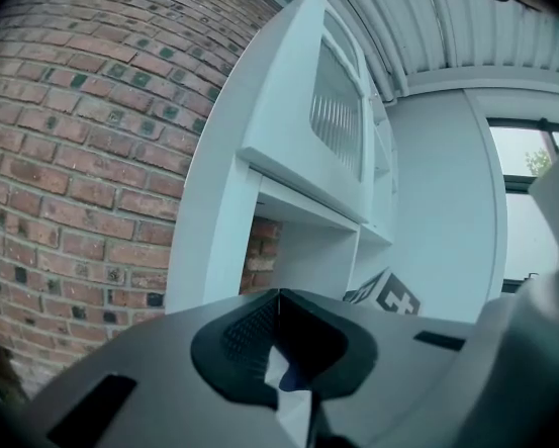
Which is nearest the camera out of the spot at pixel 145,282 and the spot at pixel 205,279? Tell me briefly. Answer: The spot at pixel 205,279, it seems.
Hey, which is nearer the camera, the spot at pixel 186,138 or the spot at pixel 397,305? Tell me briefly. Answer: I'd say the spot at pixel 397,305.
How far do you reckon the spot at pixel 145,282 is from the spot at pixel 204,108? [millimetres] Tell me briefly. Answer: Somewhere around 474mm.
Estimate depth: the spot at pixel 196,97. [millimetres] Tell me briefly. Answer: Around 306mm.
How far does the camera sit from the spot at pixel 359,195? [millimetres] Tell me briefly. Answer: Depth: 240mm.
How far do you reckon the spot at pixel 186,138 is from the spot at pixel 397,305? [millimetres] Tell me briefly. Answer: Estimated: 497mm.
